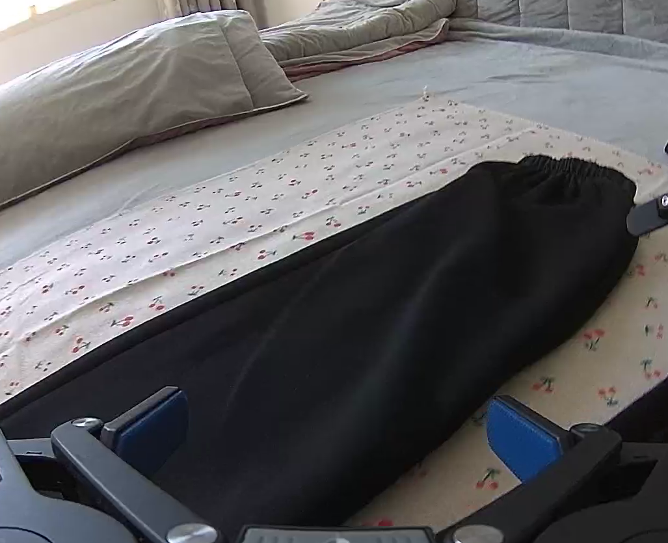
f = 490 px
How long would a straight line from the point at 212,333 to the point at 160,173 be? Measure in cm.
About 40.2 cm, straight-line.
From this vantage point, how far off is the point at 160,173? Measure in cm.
Somewhere near 60.7 cm.
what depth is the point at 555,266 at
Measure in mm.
It's roughly 261 mm from the lens.
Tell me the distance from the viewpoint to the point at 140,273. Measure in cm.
Somewhere near 37.7 cm.
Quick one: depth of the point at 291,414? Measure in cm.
22.1 cm.
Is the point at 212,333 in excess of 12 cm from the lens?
Yes.
